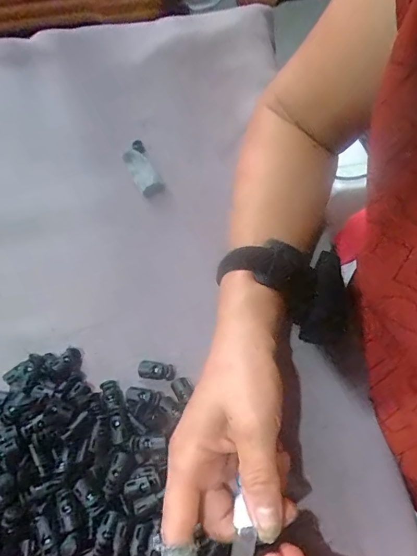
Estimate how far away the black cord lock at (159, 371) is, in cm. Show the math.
Endpoints: (137, 368), (175, 373)
Actual size: about 3.1 cm
Apparent size = sqrt((175 - 137)^2 + (373 - 368)^2) = 38 px
Focal length: about 410 px
Distance = focal length * actual size / apparent size = 410 * 3.1 / 38 = 33.4 cm
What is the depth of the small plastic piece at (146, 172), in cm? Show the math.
Endpoints: (133, 141), (159, 193)
Actual size: about 5.7 cm
Apparent size = sqrt((159 - 133)^2 + (193 - 141)^2) = 58 px
Distance = focal length * actual size / apparent size = 410 * 5.7 / 58 = 40.3 cm
